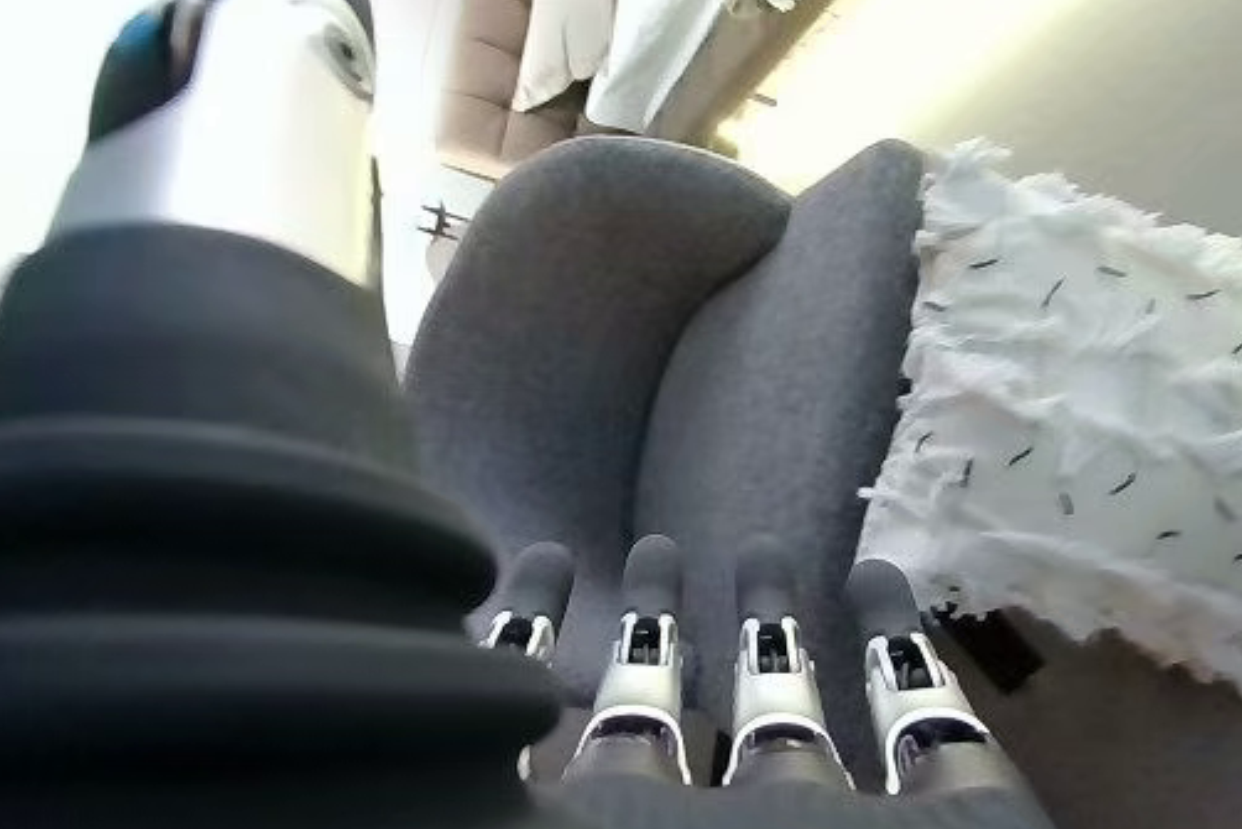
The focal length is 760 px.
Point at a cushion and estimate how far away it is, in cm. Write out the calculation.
Location: (1114, 407)
Opposite edges: (1072, 638), (1173, 226)
Apparent size = √((1173 − 1072)² + (638 − 226)²) = 424 px
Real size ≈ 35.5 cm
Depth = focal length × real size / apparent size = 760 × 35.5 / 424 = 63.6 cm
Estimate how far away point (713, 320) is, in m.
1.065
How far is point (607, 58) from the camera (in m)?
2.338
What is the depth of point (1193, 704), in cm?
73.7
